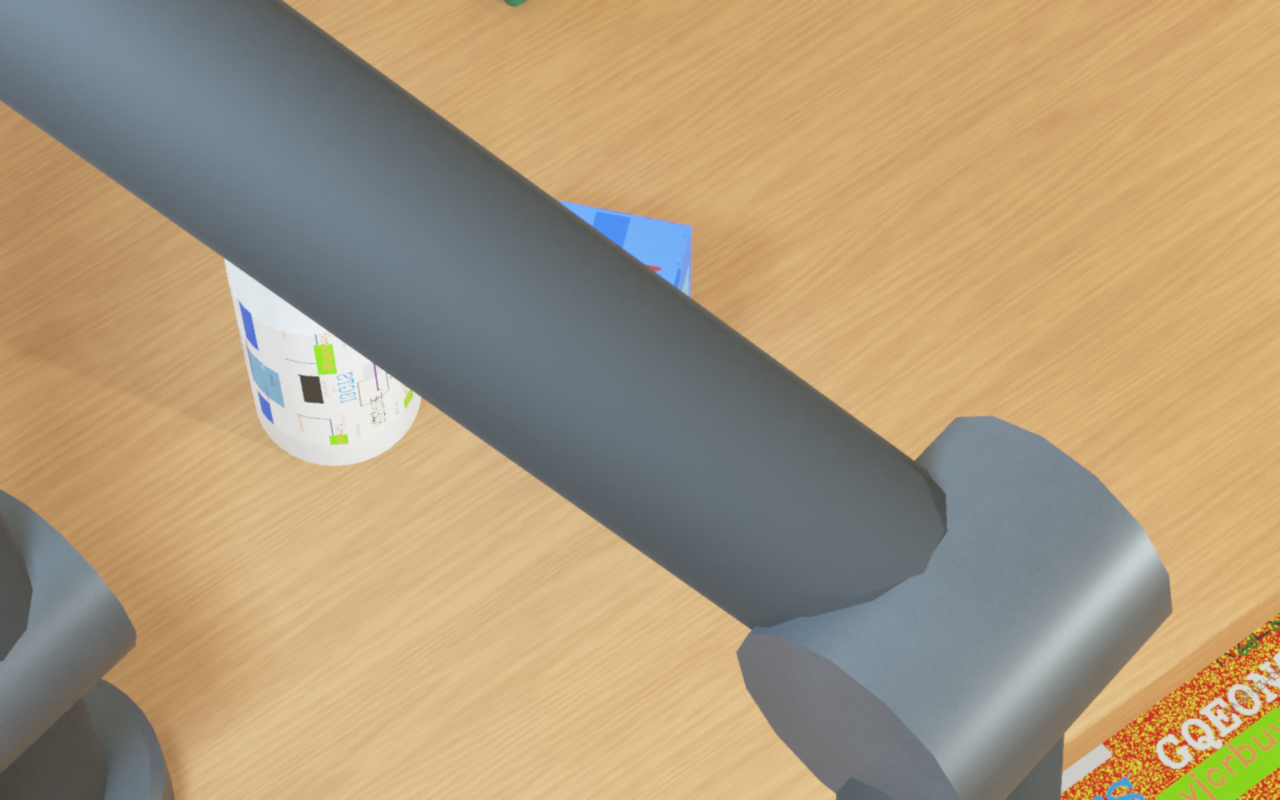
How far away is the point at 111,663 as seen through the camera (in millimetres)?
967

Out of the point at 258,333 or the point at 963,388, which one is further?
the point at 963,388

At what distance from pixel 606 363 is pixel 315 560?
1.585 ft

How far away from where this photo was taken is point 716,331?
67.3 cm

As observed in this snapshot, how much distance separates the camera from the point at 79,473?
1.142 metres

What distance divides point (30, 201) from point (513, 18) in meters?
0.189

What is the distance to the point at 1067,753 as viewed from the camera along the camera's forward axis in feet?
3.619

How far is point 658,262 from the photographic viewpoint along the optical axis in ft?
3.535

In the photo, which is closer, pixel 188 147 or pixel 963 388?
pixel 188 147

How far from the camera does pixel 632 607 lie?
111.7 centimetres

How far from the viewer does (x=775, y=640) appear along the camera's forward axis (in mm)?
679

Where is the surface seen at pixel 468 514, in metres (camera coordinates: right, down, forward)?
(-0.058, 0.039, 1.134)

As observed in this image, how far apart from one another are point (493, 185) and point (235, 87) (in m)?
0.055

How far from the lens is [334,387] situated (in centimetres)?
109.5

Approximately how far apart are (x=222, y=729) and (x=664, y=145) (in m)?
0.271

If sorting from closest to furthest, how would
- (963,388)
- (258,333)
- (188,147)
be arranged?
(188,147) → (258,333) → (963,388)

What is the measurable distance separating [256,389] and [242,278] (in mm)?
77

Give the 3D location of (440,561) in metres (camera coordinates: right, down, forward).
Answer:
(-0.067, 0.054, 1.125)

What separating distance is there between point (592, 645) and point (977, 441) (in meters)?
0.430

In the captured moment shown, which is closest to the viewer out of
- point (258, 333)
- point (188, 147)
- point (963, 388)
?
point (188, 147)

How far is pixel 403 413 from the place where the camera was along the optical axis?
3.731 feet

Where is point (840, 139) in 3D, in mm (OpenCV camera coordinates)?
(73, -94, 1207)
